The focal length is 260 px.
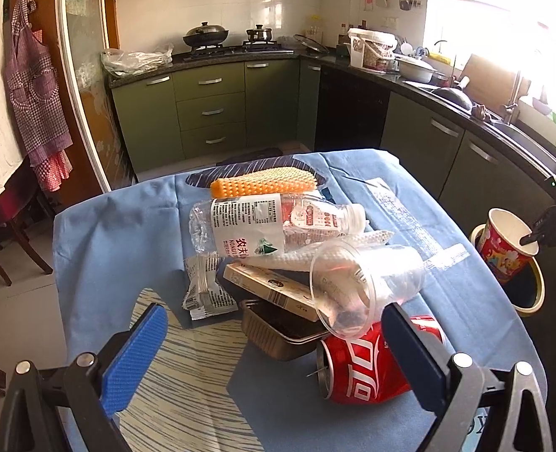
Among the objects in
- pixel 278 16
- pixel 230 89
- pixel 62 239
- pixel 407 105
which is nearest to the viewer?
pixel 62 239

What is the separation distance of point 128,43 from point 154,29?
8.96 inches

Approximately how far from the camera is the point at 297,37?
162.3 cm

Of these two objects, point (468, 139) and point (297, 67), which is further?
point (297, 67)

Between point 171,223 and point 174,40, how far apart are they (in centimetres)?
196.7

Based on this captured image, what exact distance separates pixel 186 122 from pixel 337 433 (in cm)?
177.1

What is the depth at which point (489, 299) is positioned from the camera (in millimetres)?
260

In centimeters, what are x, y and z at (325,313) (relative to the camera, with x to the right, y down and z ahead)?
(4.0, 7.5, 20.8)

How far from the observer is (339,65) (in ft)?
3.824

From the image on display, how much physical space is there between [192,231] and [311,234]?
12.1 cm

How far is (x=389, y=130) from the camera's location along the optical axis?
3.361ft

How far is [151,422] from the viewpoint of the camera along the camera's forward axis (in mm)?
167

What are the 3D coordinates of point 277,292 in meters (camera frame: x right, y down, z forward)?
(0.000, 0.060, 0.228)

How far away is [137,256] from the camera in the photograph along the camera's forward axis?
0.311 meters

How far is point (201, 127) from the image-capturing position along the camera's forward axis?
63.71 inches

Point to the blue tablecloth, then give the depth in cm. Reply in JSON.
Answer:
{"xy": [109, 261], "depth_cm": 30.2}

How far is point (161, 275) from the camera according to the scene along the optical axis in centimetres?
29.1

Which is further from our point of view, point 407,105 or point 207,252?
point 407,105

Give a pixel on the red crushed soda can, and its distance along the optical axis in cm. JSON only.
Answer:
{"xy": [360, 374], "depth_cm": 16.5}
